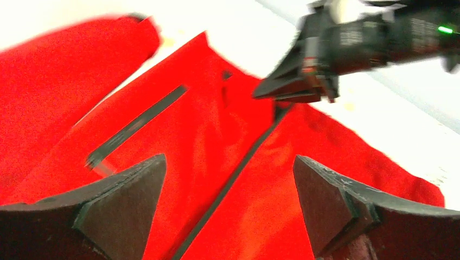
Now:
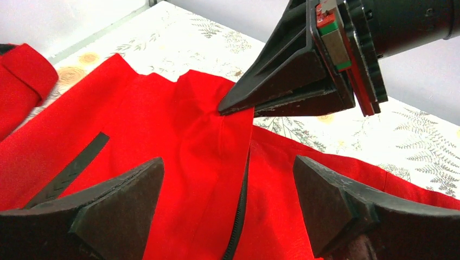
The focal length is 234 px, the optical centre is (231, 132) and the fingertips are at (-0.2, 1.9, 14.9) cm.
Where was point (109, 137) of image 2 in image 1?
[186, 89]
